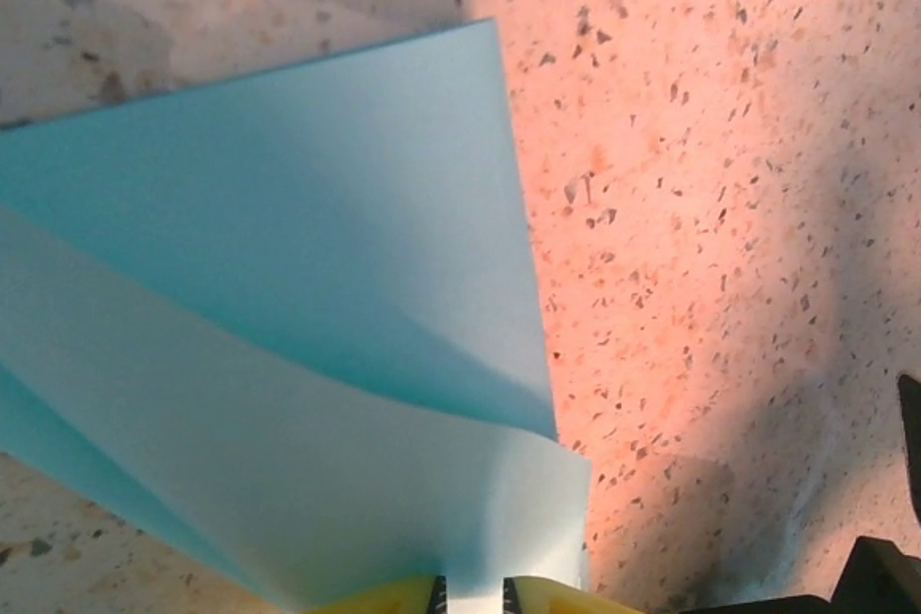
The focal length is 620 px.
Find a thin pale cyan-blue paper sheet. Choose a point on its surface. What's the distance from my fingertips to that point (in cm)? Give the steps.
Where the fingertips would meet: at (475, 603), depth: about 9.3 cm
Thin pale cyan-blue paper sheet: at (249, 319), depth: about 7.4 cm
Forward = object depth - fingertip depth = 7.4 - 9.3 = -1.9 cm
Right of the fingertips: about -2.7 cm
Down from the fingertips: about -4.1 cm
Total distance = sqrt(forward^2 + right^2 + down^2) = sqrt((-1.9)^2 + (-2.7)^2 + (-4.1)^2) = 5.3 cm
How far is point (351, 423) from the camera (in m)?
0.083
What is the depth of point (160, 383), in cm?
7.0
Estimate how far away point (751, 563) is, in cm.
18.0
